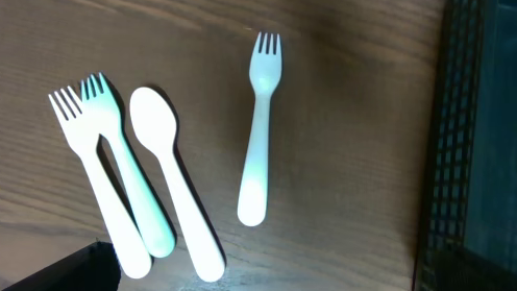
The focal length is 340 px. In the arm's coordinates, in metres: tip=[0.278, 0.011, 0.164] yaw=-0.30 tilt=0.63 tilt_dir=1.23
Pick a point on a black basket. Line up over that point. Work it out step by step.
Black basket: at (512, 188)
Going straight down, the gripper lands at: (261, 222)
Gap right in the image ≈ 0.204 m
Gap up in the image ≈ 0.028 m
Image right, in the arm's axes = (cos(yaw), sin(yaw)) = (cos(-0.30), sin(-0.30)) = (0.955, -0.296)
Image up, in the arm's axes = (-sin(yaw), cos(yaw)) = (0.296, 0.955)
Move = gap right * image right + gap up * image up = 0.204 * (0.955, -0.296) + 0.028 * (0.296, 0.955) = (0.203, -0.034) m
New position = tip + move = (0.278, 0.011) + (0.203, -0.034) = (0.481, -0.023) m
Length of the move = sqrt(0.203^2 + (-0.034)^2) = 0.206 m
Lined up before moving (within 0.02 m)? 0.206 >= 0.02, so no
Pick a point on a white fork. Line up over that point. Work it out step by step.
White fork: at (81, 135)
Going straight down, the gripper lands at: (261, 222)
Gap right in the image ≈ -0.144 m
Gap up in the image ≈ 0.066 m
Image right, in the arm's axes = (cos(yaw), sin(yaw)) = (cos(-0.30), sin(-0.30)) = (0.955, -0.296)
Image up, in the arm's axes = (-sin(yaw), cos(yaw)) = (0.296, 0.955)
Move = gap right * image right + gap up * image up = -0.144 * (0.955, -0.296) + 0.066 * (0.296, 0.955) = (-0.118, 0.106) m
New position = tip + move = (0.278, 0.011) + (-0.118, 0.106) = (0.160, 0.117) m
Length of the move = sqrt((-0.118)^2 + 0.106^2) = 0.159 m
Lined up before moving (within 0.02 m)? 0.159 >= 0.02, so no
